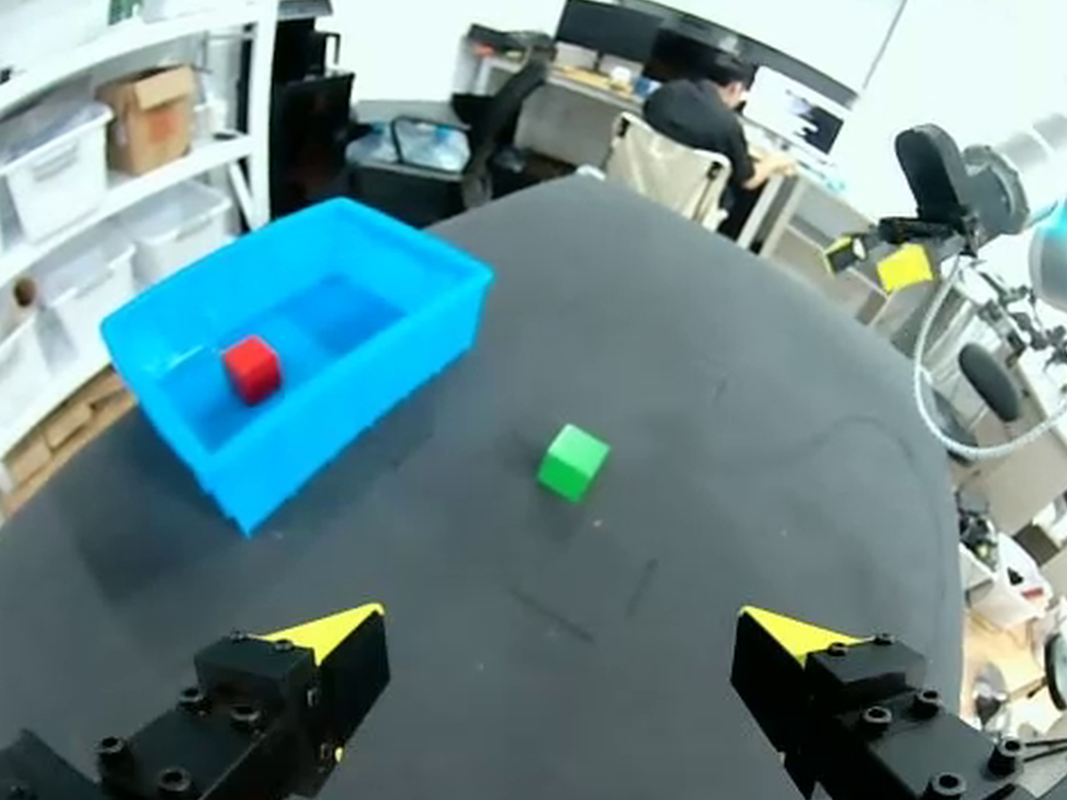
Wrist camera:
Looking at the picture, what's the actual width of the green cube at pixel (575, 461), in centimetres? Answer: Probably around 3 centimetres.
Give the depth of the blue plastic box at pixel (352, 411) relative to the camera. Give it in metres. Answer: About 0.26 metres.
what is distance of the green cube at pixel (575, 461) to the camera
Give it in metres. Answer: That's 0.28 metres.
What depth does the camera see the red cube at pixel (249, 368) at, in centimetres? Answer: About 25 centimetres.
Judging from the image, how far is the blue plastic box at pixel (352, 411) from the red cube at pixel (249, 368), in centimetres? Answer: About 8 centimetres, straight-line.
